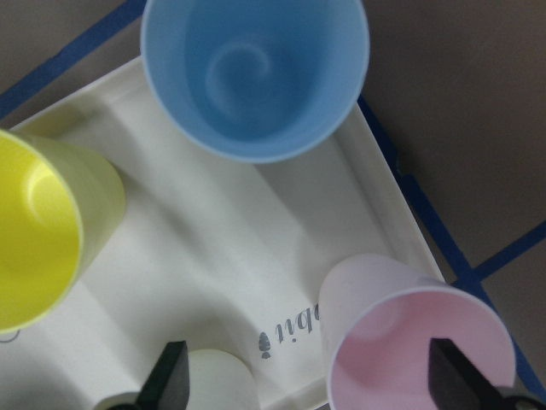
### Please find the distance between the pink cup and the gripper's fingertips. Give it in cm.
Approx. 3.4 centimeters

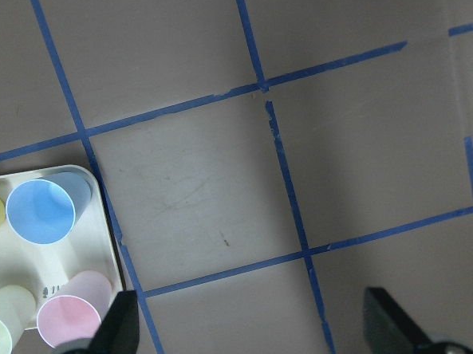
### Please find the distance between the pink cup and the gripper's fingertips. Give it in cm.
Approx. 40.3 centimeters

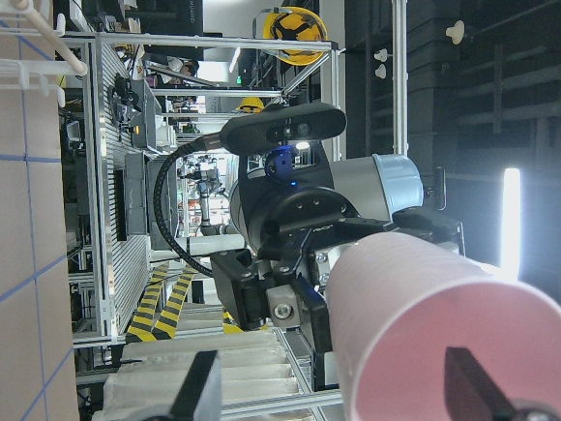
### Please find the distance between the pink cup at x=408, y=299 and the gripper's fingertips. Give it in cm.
Approx. 4.7 centimeters

